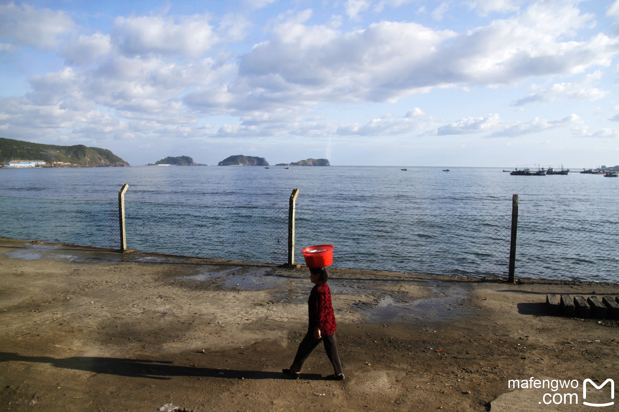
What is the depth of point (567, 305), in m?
6.539
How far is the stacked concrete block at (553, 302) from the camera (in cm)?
666.8
